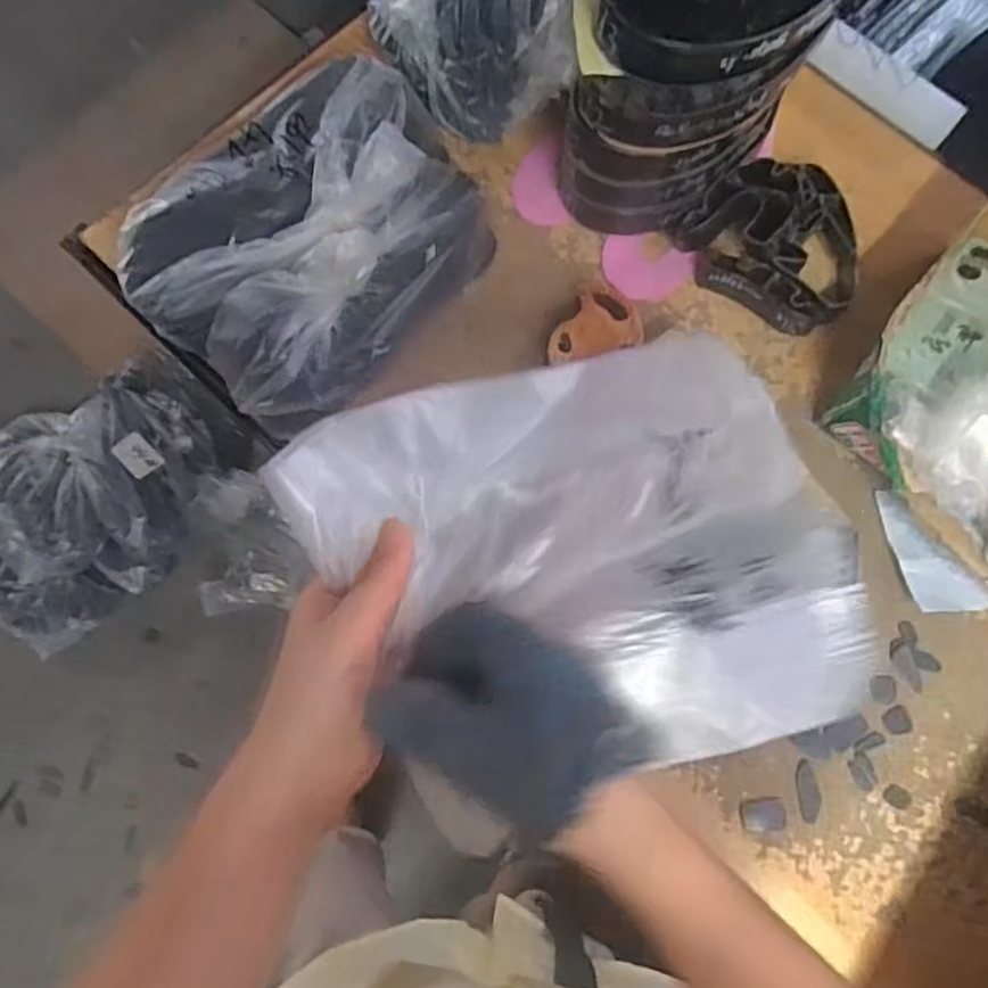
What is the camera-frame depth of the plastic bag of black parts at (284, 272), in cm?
60.8
